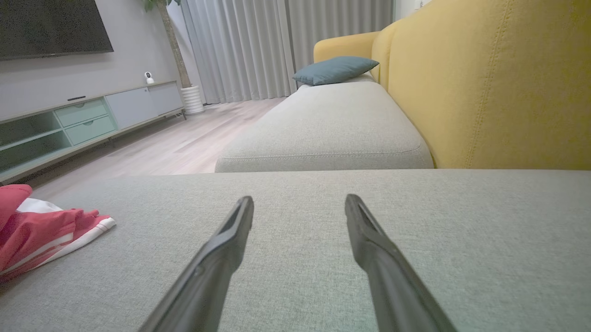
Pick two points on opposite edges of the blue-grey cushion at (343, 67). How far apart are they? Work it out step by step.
Physical size ≈ 52.0 cm
Edges: (298, 81), (372, 60)
Apparent size = sqrt((372 - 298)^2 + (81 - 60)^2) = 77 px
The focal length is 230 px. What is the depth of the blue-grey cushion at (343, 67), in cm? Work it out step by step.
Distance = focal length * physical size / apparent size = 230 * 52.0 / 77 = 155.3 cm
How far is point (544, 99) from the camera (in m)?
0.332
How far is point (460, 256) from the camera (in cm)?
17.9
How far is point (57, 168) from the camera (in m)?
1.885
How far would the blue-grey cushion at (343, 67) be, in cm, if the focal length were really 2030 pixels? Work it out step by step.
Distance = focal length * physical size / apparent size = 2030 * 52.0 / 77 = 1370.9 cm
